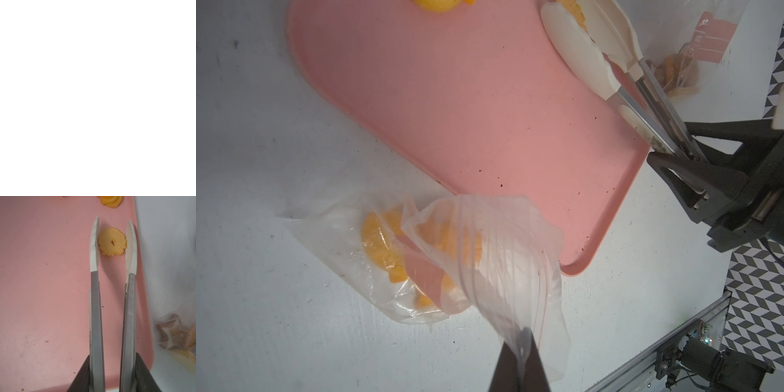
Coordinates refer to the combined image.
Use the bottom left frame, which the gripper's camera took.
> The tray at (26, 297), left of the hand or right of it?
left
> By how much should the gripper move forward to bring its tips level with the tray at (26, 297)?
about 6.2 cm
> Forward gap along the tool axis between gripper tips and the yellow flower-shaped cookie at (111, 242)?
about 11.6 cm
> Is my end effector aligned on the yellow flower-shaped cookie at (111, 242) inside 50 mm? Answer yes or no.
no
